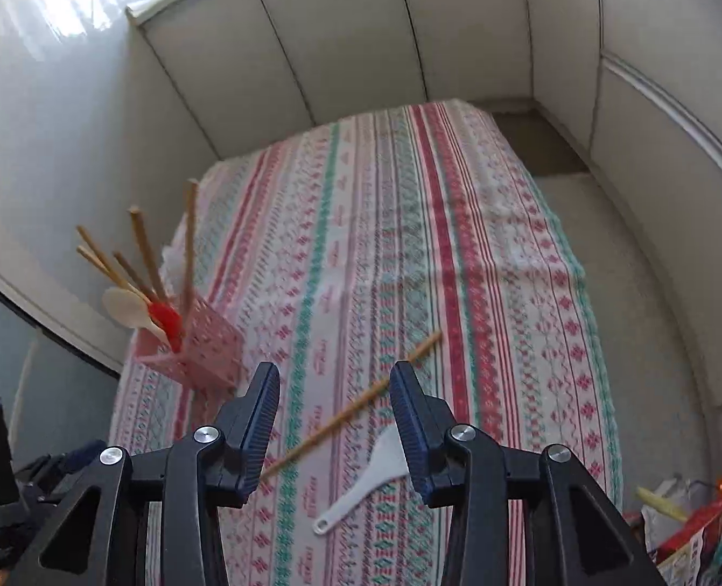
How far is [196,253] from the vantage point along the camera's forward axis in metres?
0.495

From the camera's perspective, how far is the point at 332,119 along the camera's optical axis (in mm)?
1041

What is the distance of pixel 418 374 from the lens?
1.008ft

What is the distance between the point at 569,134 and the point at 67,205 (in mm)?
1379

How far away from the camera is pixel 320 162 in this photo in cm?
54.1

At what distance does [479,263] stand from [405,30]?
0.866 m

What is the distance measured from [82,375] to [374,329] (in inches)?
19.63

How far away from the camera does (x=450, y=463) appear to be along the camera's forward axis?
0.237 ft

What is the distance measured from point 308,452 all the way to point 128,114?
945mm

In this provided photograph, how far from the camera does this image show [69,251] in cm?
48.1

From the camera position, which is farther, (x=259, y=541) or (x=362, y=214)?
(x=362, y=214)

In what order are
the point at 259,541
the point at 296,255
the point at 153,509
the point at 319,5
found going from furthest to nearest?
the point at 319,5 > the point at 296,255 > the point at 153,509 > the point at 259,541

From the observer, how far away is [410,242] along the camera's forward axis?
0.401m

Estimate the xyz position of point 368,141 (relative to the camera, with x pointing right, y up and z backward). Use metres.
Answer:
(0.017, 0.268, -0.542)

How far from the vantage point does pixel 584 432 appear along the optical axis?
0.758ft

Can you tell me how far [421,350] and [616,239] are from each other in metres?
0.728

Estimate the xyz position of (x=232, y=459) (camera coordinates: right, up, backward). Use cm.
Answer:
(-3.0, -4.0, -6.8)

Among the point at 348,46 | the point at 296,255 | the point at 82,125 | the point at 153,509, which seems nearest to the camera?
the point at 153,509

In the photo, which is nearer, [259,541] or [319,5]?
[259,541]

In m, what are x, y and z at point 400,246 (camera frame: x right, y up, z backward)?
(0.049, 0.057, -0.402)

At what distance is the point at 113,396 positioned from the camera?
0.461 meters

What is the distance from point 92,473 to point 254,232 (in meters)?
0.465

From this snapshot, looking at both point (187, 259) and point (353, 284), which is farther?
point (353, 284)
